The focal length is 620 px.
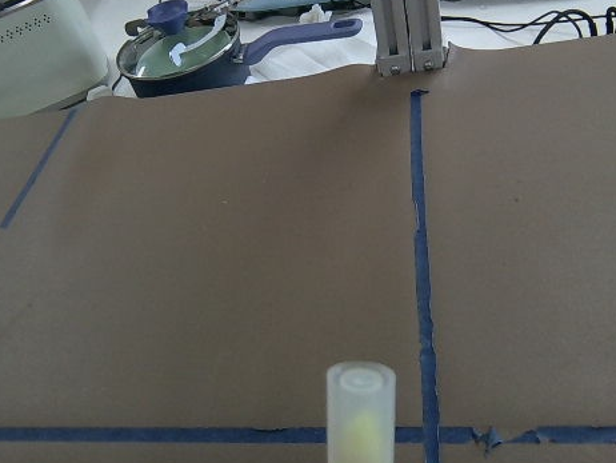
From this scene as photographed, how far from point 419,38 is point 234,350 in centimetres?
34.2

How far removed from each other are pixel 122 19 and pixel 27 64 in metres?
0.298

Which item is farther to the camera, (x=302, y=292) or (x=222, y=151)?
(x=222, y=151)

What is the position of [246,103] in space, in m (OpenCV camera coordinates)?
(-0.066, -0.137, 0.653)

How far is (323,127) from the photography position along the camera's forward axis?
0.593 m

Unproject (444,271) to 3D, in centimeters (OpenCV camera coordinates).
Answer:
(9.8, 2.9, 44.4)

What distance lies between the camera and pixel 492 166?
0.506m

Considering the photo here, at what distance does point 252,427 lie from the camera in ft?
1.299

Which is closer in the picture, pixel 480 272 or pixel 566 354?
pixel 566 354

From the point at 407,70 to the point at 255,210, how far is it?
21.4 centimetres

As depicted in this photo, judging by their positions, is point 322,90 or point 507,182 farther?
point 322,90

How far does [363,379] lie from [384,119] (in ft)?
1.527

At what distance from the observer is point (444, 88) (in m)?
0.592

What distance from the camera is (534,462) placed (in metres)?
0.344

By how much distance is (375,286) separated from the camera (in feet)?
1.477

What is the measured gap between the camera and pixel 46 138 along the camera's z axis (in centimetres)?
69.7

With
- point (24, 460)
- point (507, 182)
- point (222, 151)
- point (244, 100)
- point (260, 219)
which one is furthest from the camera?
point (244, 100)

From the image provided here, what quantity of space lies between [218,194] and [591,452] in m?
0.358

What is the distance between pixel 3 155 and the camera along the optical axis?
0.693 m

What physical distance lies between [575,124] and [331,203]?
0.709 feet

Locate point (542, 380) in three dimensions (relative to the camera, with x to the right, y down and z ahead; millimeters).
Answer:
(140, 89, 374)

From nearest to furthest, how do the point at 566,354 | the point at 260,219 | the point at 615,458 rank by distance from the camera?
the point at 615,458
the point at 566,354
the point at 260,219

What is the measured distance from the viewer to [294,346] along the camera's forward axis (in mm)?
430
